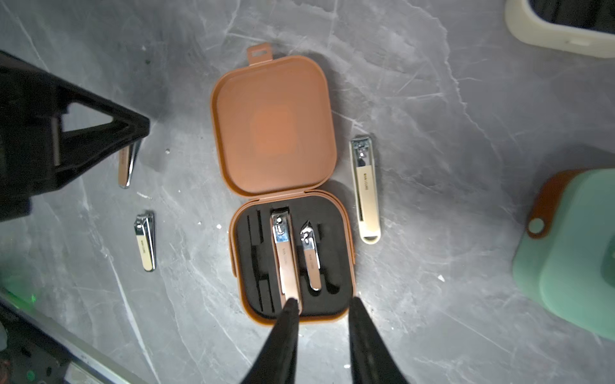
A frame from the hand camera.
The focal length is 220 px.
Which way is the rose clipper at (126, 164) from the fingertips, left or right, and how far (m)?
0.196 meters left
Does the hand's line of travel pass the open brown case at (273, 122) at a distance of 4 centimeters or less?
No
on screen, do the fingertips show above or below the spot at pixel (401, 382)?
Above
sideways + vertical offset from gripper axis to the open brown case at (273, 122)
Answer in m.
0.034 meters left, then 0.053 meters up
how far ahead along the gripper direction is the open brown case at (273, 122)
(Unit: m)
0.130 meters
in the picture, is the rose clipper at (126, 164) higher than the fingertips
Yes
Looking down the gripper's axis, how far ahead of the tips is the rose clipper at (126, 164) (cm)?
14.9 centimeters
